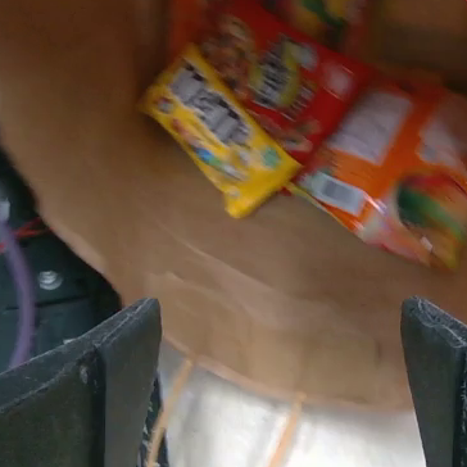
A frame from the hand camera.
To slide the orange packet at pixel (x=404, y=171) toward the red packet at pixel (x=295, y=68), which way do I push it, left or right, from the camera's view?
[A] right
[B] left
Answer:
B
From the camera's view, would pushing the orange packet at pixel (x=404, y=171) on its right side make it slide toward the yellow foil packet at pixel (x=218, y=132)?
[A] no
[B] yes
Answer:
B
Suppose a hand passes sideways just in front of the lens, blocking the yellow foil packet at pixel (x=218, y=132) earlier than the red packet at pixel (x=295, y=68). From which side, right or left, did it enter?
[A] right
[B] left
Answer:
B
